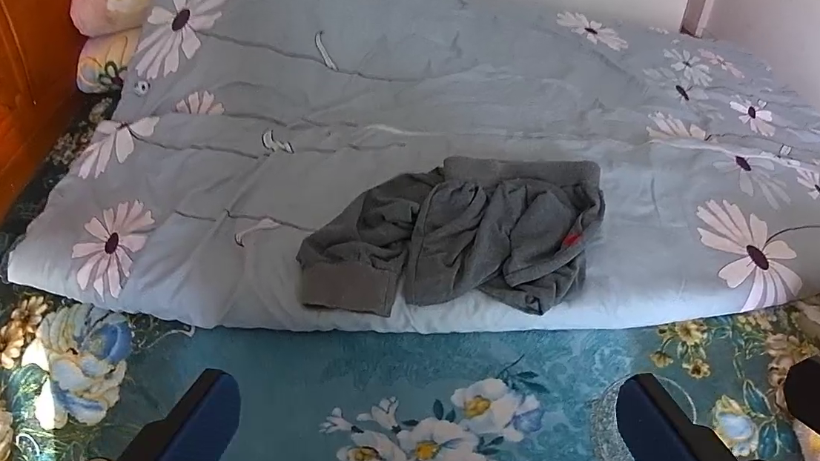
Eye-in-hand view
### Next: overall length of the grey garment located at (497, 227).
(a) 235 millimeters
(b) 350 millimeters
b

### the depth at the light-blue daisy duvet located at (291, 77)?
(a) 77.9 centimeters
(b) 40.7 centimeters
a

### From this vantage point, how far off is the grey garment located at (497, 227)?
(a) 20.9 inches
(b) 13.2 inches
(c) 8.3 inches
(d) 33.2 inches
a

